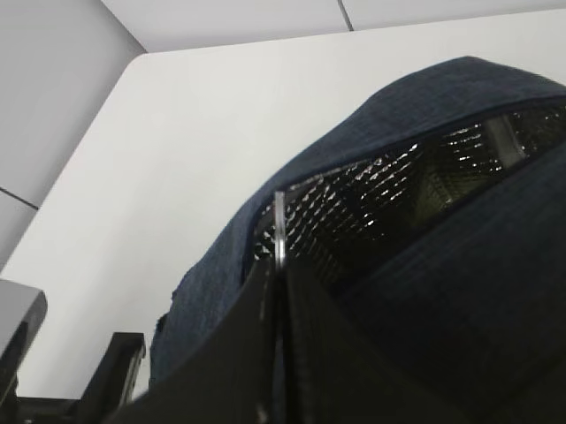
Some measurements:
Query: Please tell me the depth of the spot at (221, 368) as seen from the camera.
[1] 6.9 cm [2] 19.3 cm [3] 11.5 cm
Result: 1
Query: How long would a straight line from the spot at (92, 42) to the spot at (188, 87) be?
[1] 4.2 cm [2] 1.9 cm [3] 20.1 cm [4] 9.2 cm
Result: 3
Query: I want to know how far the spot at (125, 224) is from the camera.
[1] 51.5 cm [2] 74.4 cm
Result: 1
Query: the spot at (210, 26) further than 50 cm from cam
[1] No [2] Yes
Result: 2
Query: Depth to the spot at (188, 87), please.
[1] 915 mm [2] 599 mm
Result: 2
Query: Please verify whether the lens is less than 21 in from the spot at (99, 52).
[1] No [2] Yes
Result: 1
